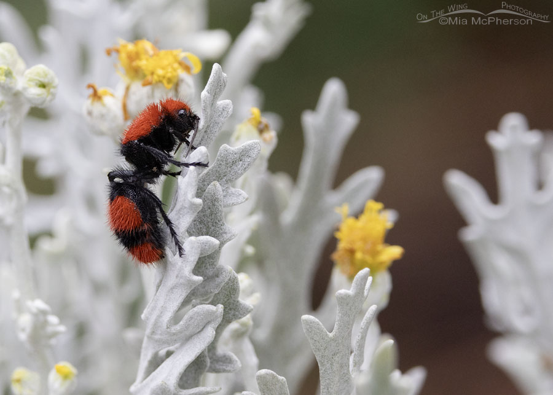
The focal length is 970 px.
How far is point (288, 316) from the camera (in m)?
0.129
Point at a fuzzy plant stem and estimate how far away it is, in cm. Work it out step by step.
Location: (22, 236)
Edges: (15, 106), (44, 391)
Span in the image = sqrt((44 - 15)**2 + (391 - 106)**2) = 286 px
Physical span ~ 3.0 cm
Depth = focal length * physical span / span in the image = 970 * 3.0 / 286 = 10.2 cm
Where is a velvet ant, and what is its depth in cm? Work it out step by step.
Location: (145, 172)
Edges: (131, 254), (166, 99)
Span in the image = sqrt((166 - 131)**2 + (254 - 99)**2) = 159 px
Physical span ~ 1.6 cm
Depth = focal length * physical span / span in the image = 970 * 1.6 / 159 = 9.8 cm
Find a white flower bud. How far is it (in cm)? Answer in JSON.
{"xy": [104, 113], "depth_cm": 10.6}
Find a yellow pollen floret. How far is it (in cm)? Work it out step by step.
Location: (153, 63)
Edges: (106, 52), (200, 69)
Span in the image = sqrt((200 - 106)**2 + (69 - 52)**2) = 96 px
Physical span ~ 1.0 cm
Depth = focal length * physical span / span in the image = 970 * 1.0 / 96 = 10.1 cm
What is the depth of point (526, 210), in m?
0.140
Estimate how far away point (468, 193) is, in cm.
13.9
